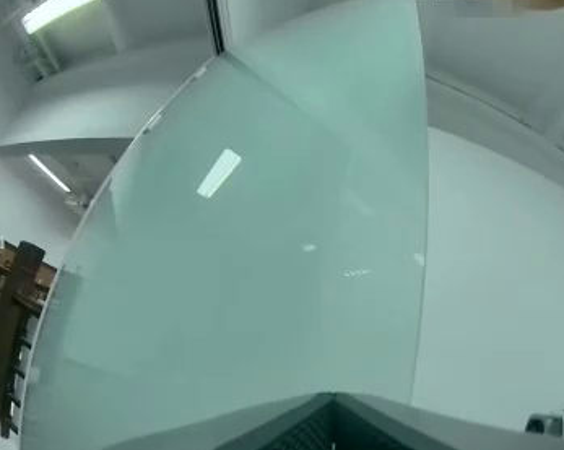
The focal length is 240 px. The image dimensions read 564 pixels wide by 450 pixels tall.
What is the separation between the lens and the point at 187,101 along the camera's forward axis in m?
0.869

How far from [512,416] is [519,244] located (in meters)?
0.604

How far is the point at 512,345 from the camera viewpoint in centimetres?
45.6

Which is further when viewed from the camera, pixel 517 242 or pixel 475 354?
pixel 517 242

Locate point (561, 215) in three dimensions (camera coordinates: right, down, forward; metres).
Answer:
(1.252, -0.127, 0.696)

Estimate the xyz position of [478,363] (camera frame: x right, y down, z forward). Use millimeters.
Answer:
(525, 360, 453)

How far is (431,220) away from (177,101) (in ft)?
3.183

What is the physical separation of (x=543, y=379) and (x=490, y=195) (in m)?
0.707

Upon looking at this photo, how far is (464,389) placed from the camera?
0.425m

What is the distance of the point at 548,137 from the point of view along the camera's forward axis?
1.186 metres

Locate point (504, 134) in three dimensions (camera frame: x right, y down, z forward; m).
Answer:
(1.361, -0.672, 1.174)

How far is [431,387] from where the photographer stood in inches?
17.76

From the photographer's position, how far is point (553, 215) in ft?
2.287

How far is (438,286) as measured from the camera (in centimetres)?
59.8

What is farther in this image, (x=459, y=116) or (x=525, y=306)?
(x=459, y=116)

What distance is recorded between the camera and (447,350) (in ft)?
1.620

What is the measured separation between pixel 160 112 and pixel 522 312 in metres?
1.374

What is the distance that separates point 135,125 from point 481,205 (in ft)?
5.858

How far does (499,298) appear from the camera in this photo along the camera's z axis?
54.1 centimetres

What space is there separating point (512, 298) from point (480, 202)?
385 millimetres

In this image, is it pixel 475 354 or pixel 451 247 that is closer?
pixel 475 354

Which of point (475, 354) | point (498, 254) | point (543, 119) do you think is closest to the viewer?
point (475, 354)

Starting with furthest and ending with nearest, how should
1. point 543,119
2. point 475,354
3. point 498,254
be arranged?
point 543,119 > point 498,254 > point 475,354
